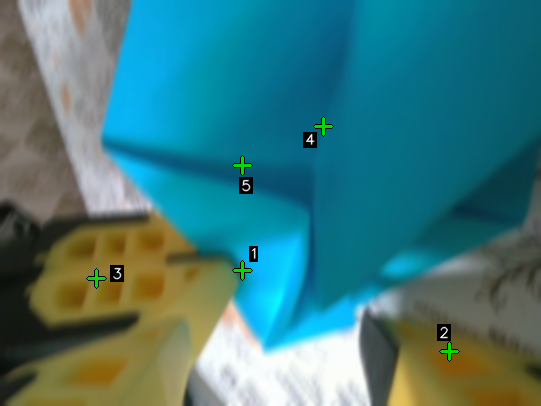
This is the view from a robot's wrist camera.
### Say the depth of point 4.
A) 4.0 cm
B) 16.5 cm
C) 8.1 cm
C

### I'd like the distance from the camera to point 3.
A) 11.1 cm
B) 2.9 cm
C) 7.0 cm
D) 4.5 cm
A

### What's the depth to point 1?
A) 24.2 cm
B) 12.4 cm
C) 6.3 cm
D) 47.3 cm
B

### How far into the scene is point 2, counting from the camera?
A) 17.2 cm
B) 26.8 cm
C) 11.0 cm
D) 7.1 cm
D

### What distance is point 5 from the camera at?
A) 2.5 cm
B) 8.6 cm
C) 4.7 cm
B

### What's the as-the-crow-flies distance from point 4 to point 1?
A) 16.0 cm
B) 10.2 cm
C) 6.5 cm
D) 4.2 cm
C

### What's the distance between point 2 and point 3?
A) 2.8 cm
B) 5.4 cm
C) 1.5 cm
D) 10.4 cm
D

